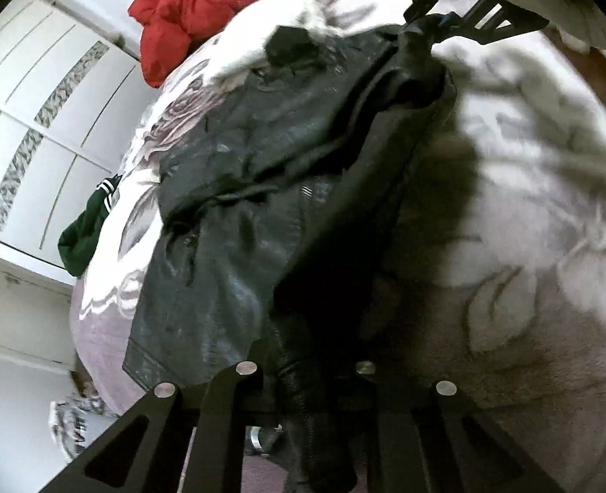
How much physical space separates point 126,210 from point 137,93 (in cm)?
144.3

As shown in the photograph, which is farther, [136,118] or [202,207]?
[136,118]

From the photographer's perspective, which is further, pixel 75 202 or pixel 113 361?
pixel 75 202

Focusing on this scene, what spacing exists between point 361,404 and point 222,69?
502mm

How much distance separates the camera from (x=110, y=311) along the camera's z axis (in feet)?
1.33

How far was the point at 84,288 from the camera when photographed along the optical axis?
579mm

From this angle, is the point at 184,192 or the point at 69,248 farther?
the point at 69,248

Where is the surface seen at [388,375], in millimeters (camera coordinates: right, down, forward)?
(29, 43, 80)

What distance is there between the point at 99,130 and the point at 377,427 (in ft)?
5.93

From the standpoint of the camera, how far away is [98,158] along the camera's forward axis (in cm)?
117.7

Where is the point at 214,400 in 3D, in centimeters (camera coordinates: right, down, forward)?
(-2.5, 4.4, 6.6)

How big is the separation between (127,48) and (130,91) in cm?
38.5

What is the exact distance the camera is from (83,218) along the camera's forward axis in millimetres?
645

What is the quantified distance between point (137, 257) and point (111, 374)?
0.703ft

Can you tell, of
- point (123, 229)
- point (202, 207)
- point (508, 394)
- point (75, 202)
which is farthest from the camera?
point (75, 202)

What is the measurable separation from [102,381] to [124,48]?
2.02 meters

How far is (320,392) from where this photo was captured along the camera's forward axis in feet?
0.24

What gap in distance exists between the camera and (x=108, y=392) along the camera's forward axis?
34.6 cm

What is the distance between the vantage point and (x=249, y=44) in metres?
0.35

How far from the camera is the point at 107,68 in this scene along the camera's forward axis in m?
1.11

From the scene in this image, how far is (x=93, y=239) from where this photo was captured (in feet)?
2.13

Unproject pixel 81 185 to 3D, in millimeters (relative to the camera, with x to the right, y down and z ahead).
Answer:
(-1232, -339, 1107)

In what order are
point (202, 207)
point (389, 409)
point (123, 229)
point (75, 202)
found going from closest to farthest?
point (389, 409) → point (202, 207) → point (123, 229) → point (75, 202)
